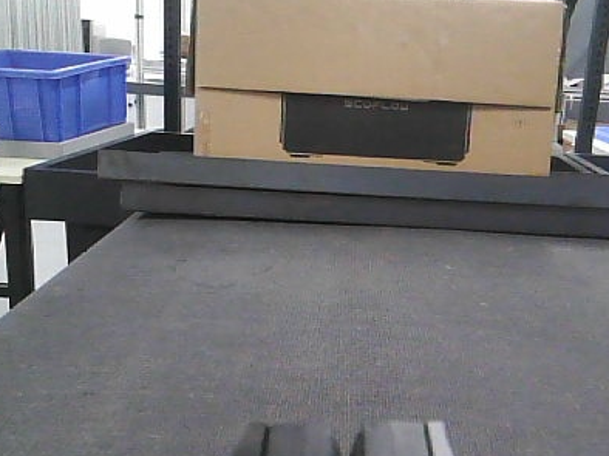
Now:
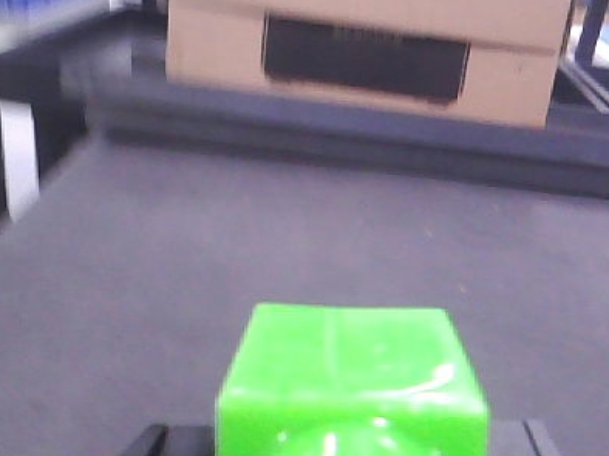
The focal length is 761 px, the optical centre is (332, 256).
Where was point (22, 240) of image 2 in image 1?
[67, 286]
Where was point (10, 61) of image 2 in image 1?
[45, 169]
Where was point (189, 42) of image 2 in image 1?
[213, 122]
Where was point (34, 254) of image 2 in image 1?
[79, 295]
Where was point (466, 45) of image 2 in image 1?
[468, 105]
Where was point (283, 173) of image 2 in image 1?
[306, 233]
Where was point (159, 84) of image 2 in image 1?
[189, 158]
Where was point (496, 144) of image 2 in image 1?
[505, 194]
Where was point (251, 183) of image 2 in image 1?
[276, 240]
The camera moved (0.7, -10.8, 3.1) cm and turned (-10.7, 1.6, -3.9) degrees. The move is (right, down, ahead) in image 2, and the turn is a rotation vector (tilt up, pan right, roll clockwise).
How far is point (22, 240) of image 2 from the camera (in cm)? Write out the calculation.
Same point in image 1: (67, 286)
Lens distortion: small
Corrected for the turn = (67, 286) rotated by (10.7, -1.6, 3.9) degrees = (43, 123)
Shift in y = 123 - 240 = -117 px
Pixels from centre = 123 - 256 = -133 px
Depth = (focal length * move down - pixels from centre * move ahead) / shift = (761 * (-10.8) - (-133) * 3.1) / (-117) = (-8218.8 - (-412.3)) / (-117) = -7806.5 / (-117) = 66.7 cm
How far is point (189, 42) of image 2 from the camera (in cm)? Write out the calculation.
Same point in image 1: (213, 122)
Lens distortion: small
Corrected for the turn = (213, 122) rotated by (10.7, -1.6, 3.9) degrees = (199, -42)
Shift in y = -42 - 42 = -84 px
Pixels from centre = -42 - 256 = -298 px
Depth = (focal length * move down - pixels from centre * move ahead) / shift = (761 * (-10.8) - (-298) * 3.1) / (-84) = (-8218.8 - (-923.8)) / (-84) = -7295 / (-84) = 86.8 cm
